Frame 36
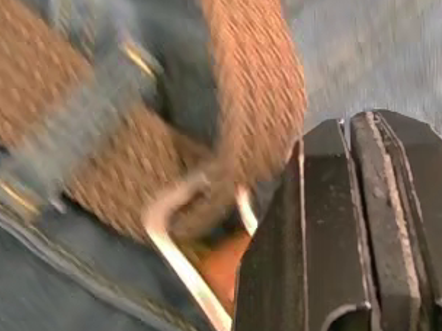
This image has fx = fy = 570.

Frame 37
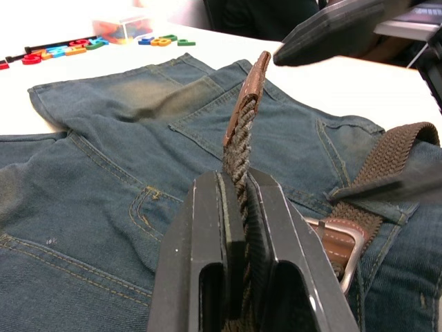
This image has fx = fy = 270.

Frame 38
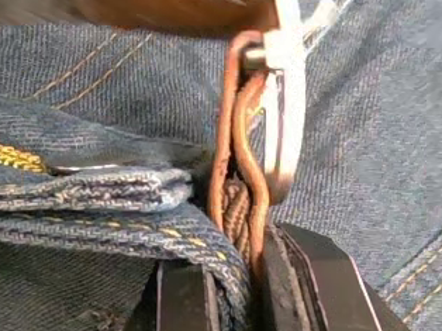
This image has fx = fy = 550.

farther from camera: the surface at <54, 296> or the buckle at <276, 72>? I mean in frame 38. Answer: The surface at <54, 296>.
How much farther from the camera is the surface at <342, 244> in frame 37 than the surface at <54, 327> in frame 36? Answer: 1.2 inches.
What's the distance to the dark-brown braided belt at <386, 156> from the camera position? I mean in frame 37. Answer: 8.8 inches.
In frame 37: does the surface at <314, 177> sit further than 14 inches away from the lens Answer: Nope.
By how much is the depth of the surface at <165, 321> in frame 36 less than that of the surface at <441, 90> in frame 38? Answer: 0.8 inches.
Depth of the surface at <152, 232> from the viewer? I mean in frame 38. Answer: 3.0 inches.
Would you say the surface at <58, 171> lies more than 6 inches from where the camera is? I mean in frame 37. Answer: Yep.
